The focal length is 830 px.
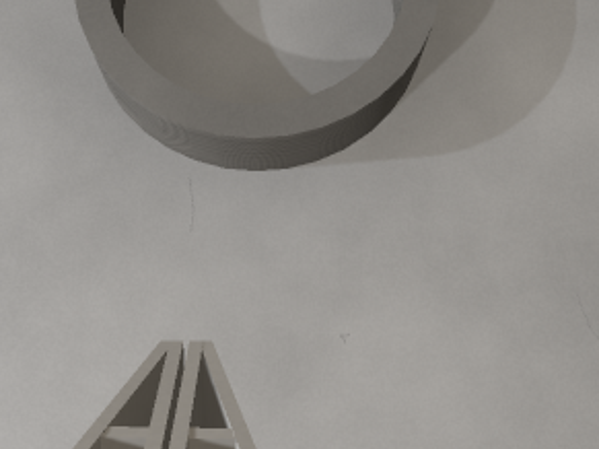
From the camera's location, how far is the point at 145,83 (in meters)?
0.20

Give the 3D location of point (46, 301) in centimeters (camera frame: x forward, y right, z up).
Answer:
(20.5, -6.3, -1.9)

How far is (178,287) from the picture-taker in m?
0.21

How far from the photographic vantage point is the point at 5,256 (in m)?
0.21

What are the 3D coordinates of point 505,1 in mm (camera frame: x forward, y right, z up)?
(231, 58, 63)

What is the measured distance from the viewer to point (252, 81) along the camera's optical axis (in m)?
0.22

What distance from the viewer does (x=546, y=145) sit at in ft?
0.72

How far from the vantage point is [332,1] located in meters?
0.23

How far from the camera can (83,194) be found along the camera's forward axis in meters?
0.21

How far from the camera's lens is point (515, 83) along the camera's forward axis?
0.738ft

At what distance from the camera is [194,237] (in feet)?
0.69
